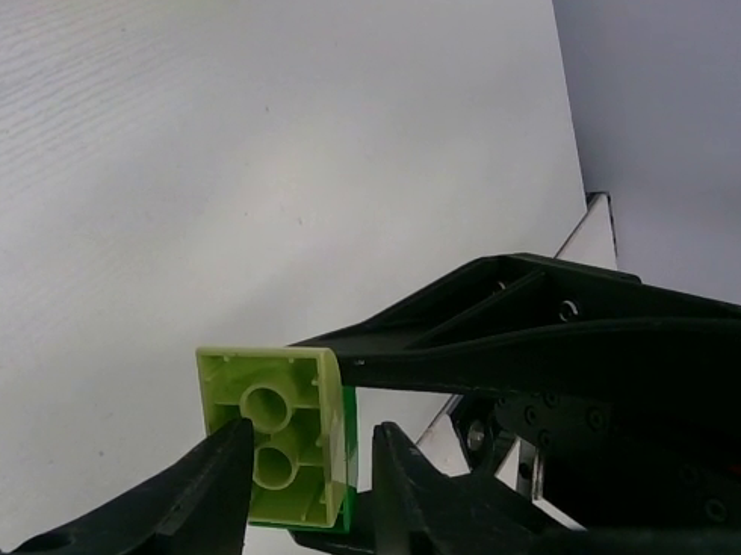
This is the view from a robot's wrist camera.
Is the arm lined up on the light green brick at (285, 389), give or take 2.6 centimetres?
Yes
